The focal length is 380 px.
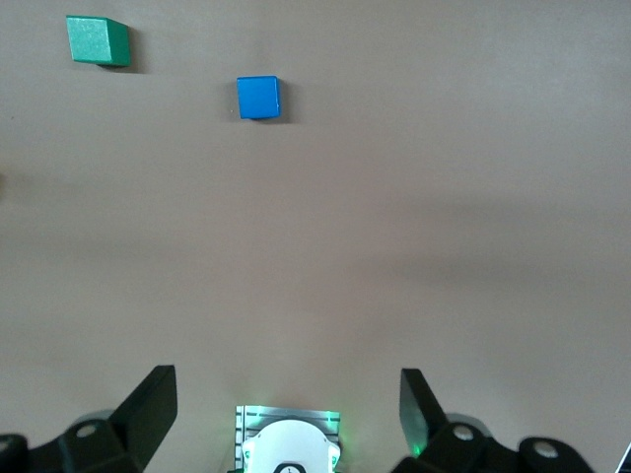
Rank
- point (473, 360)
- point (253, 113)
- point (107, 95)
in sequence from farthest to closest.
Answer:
point (473, 360)
point (107, 95)
point (253, 113)

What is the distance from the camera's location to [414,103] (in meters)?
0.527

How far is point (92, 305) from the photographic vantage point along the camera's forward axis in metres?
0.633

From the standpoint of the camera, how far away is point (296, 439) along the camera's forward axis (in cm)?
67.6

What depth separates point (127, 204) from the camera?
574 millimetres

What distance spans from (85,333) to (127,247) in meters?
0.189

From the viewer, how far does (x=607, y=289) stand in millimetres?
626

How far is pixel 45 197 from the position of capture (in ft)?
1.868

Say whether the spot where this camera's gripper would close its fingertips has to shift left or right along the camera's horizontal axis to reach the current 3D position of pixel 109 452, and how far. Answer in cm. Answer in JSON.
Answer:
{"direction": "left", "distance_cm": 4.3}

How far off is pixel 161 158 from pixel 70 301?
0.981 feet

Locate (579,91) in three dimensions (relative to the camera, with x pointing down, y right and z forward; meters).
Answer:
(-0.203, 0.361, 0.521)

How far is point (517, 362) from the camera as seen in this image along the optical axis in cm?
67.6

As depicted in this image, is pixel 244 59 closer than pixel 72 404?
Yes

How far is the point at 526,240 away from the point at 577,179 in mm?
113

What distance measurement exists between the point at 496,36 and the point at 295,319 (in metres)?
0.509

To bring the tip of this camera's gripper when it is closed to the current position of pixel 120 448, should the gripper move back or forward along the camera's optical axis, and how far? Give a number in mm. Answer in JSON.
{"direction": "back", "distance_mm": 60}

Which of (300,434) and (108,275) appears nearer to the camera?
(108,275)

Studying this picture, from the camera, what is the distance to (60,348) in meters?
0.662

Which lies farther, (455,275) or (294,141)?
(455,275)

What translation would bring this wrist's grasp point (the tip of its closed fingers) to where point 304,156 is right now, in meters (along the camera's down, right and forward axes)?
(-0.178, -0.009, 0.387)

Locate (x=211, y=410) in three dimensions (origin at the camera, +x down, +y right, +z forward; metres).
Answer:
(0.323, -0.200, 0.711)

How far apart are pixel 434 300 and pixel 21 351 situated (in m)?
0.721

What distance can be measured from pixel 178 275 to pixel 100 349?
0.213 metres

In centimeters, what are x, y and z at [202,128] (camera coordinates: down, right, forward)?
(-15.5, -16.3, 53.7)

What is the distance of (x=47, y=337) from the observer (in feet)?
2.146

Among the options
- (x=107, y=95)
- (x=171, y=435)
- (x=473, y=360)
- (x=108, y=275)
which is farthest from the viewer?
(x=171, y=435)

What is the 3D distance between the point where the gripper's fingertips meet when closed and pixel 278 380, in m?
0.564
